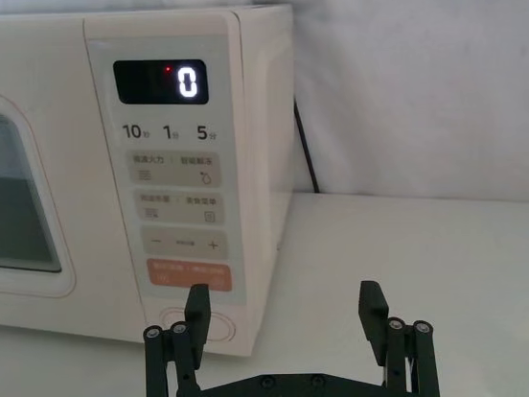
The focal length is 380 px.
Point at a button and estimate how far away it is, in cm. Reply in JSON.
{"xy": [172, 272], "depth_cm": 25.7}
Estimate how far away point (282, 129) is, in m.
0.383
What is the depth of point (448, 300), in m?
0.347
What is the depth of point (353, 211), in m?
0.493
